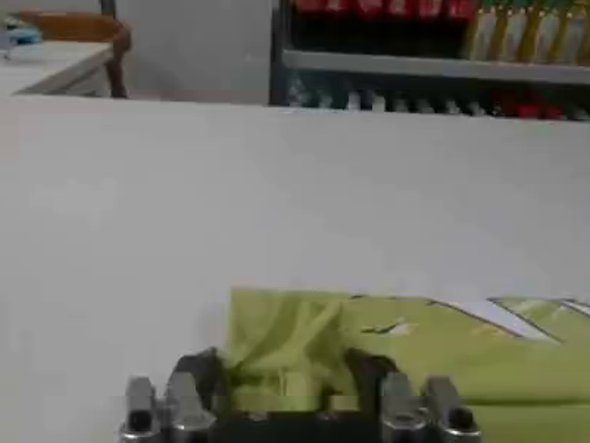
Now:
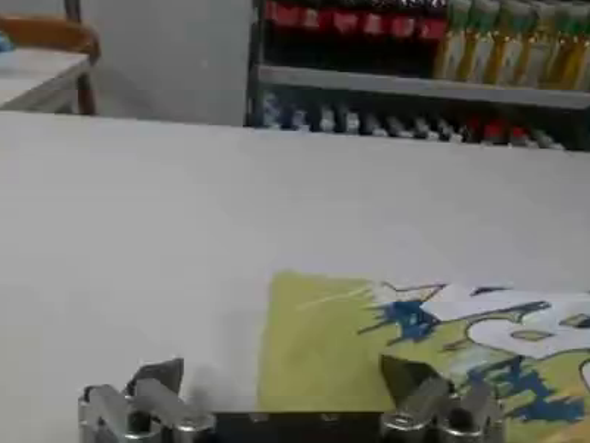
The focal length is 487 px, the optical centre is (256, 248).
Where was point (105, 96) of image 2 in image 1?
[138, 88]
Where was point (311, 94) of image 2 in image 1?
[336, 79]
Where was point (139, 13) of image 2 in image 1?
[170, 5]
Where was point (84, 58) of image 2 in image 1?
[107, 47]
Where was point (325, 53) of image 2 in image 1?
[350, 37]
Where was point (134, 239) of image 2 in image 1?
[120, 203]
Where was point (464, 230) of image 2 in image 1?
[450, 196]
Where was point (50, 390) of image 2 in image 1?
[18, 327]
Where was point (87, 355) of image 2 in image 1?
[56, 299]
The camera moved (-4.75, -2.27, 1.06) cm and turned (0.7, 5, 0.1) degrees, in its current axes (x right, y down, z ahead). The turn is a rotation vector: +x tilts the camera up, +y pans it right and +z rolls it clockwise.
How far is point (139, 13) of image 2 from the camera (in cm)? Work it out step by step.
In image 1: (170, 5)
Lens distortion: small
Without the rotation = (170, 5) rotated by (-0.7, -5, -0.1) degrees = (126, 8)
Disparity in x = 126 - 139 = -13 px
Pixels from centre = 126 - 256 = -130 px
Depth = (focal length · move right - pixels from centre · move ahead) / disparity = (487 · (-4.75) - (-130) · 1.06) / (-13) = (-2313.25 - (-137.8)) / (-13) = -2175.45 / (-13) = 167.3 cm
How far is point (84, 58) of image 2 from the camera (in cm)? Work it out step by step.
In image 1: (107, 47)
Lens distortion: small
Without the rotation = (107, 47) rotated by (-0.7, -5, -0.1) degrees = (60, 48)
Disparity in x = 60 - 84 = -24 px
Pixels from centre = 60 - 256 = -196 px
Depth = (focal length · move right - pixels from centre · move ahead) / disparity = (487 · (-4.75) - (-196) · 1.06) / (-24) = (-2313.25 - (-207.76)) / (-24) = -2105.49 / (-24) = 87.7 cm
